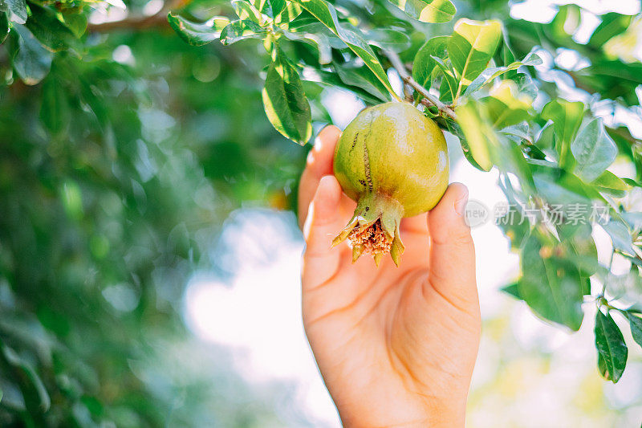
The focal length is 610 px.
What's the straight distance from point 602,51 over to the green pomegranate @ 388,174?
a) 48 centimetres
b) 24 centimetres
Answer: b
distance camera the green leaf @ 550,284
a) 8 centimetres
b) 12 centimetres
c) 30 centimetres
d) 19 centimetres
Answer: c
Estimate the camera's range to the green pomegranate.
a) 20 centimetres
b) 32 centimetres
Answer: b
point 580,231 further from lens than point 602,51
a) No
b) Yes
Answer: a
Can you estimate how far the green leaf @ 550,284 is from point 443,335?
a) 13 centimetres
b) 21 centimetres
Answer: a
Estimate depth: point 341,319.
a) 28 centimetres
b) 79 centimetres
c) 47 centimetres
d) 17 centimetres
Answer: c
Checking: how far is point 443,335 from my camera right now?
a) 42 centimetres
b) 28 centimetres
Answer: a
